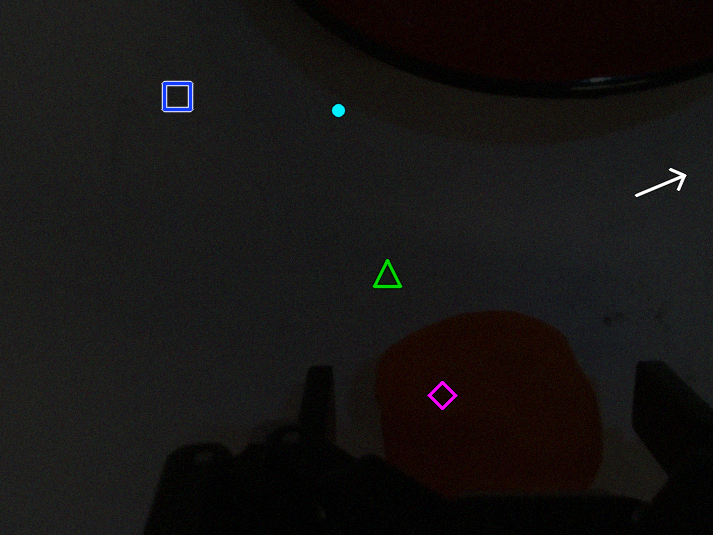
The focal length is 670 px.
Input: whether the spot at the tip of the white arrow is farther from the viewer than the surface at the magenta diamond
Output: yes
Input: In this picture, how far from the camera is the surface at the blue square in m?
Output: around 0.257 m
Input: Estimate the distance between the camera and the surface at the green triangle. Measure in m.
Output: around 0.238 m
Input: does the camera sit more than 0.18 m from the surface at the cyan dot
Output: yes
